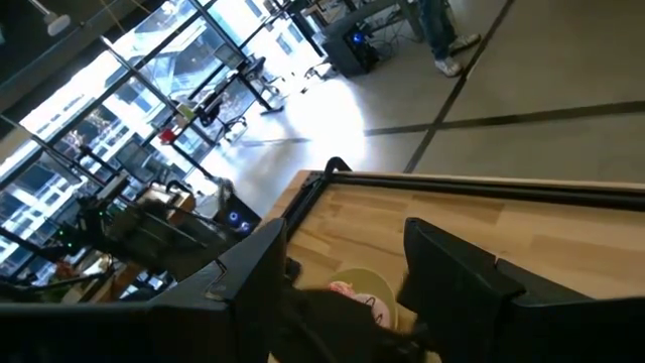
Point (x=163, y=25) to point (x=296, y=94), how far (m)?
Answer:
approx 1.9 m
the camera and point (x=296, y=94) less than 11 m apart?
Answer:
Yes
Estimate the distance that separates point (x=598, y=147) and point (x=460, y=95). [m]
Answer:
Roughly 1.0 m.
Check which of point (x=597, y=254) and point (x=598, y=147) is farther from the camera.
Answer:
That's point (x=598, y=147).
